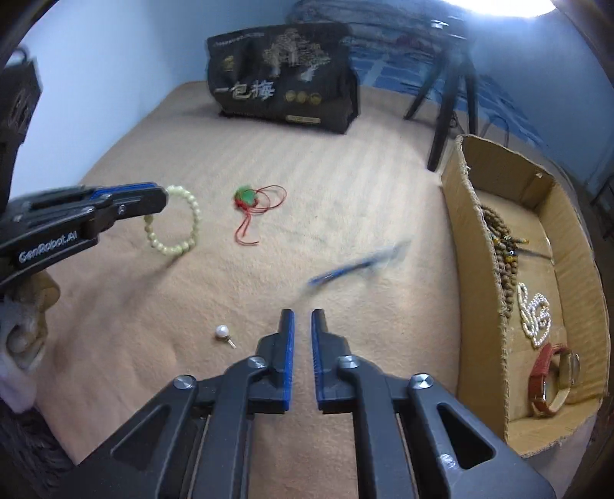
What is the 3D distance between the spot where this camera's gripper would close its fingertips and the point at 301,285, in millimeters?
46

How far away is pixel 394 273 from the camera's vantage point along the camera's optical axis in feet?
0.562

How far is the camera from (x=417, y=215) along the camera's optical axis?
7.84 inches

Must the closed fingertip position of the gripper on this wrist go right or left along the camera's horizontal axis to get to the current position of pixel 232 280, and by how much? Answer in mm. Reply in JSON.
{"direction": "left", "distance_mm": 56}

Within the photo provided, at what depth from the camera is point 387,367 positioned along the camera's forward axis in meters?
0.137

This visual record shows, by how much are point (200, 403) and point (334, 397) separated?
43 mm

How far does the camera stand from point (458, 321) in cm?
14.6

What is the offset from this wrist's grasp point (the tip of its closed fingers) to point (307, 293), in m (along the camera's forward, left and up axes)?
(0.040, -0.003, 0.009)

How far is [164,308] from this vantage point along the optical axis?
170mm

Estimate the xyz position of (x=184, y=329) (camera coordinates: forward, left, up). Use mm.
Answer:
(160, 91, -57)

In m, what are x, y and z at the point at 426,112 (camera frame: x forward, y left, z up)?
(0.315, -0.217, 0.250)

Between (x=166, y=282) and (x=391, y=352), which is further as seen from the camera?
(x=166, y=282)

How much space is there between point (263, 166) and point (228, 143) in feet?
0.276

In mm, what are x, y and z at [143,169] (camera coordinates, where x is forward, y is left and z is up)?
(279, 239, 129)

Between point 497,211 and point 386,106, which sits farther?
point 386,106

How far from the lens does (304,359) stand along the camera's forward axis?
0.477 ft

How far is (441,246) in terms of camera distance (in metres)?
0.180

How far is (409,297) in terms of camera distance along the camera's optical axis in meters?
0.161

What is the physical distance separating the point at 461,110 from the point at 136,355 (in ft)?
2.188

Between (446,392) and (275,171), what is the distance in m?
0.241

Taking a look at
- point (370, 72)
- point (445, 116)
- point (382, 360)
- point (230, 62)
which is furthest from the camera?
point (370, 72)

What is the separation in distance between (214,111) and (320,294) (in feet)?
1.249

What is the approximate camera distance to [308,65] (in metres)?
0.219

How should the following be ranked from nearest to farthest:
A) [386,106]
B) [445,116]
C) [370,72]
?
[445,116]
[386,106]
[370,72]

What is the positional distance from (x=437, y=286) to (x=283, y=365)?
141mm

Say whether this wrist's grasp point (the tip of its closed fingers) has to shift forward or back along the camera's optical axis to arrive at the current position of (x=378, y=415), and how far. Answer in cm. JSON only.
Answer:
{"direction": "back", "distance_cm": 7.8}

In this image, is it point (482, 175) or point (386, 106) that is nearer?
point (482, 175)
